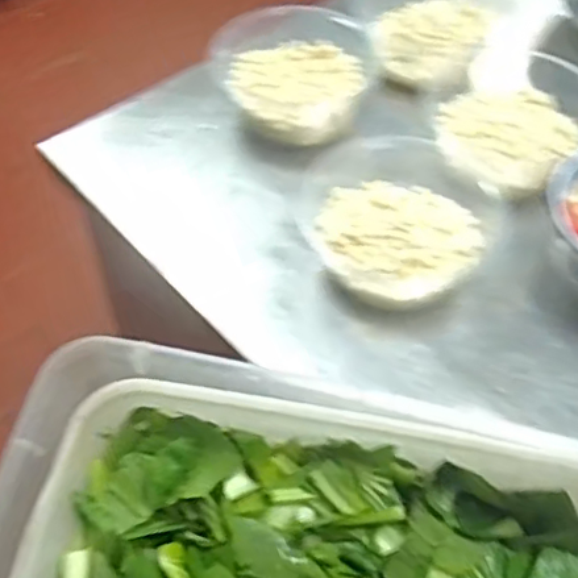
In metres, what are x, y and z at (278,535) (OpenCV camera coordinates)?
(-0.006, 0.135, 0.417)

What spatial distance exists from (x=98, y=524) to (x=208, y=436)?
72 millimetres

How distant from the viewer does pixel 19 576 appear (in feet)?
1.166

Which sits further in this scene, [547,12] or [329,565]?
[547,12]

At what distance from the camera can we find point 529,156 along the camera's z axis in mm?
737

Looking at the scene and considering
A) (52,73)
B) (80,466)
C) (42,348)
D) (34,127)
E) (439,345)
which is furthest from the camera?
(52,73)

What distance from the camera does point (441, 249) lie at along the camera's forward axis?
0.645 meters

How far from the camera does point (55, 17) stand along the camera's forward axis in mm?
2370

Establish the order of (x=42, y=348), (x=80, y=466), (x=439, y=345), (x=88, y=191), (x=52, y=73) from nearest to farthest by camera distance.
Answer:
(x=80, y=466) < (x=439, y=345) < (x=88, y=191) < (x=42, y=348) < (x=52, y=73)

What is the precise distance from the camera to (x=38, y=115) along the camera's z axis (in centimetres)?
219.2

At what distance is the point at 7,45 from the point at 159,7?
1.735 ft

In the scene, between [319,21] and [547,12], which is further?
[547,12]

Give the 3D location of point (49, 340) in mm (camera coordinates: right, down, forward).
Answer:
(-496, 106, 1559)

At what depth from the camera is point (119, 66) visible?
8.072ft

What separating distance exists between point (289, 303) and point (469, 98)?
289 mm

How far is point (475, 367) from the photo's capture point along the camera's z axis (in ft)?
2.049

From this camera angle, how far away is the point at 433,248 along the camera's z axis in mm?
647

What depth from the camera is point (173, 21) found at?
2.559 metres

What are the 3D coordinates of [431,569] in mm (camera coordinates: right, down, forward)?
(77, 153, 419)

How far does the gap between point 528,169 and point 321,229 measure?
0.702ft

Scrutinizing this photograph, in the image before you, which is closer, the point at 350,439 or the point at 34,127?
the point at 350,439

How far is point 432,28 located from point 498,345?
388mm

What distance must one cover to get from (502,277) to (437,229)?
0.311ft
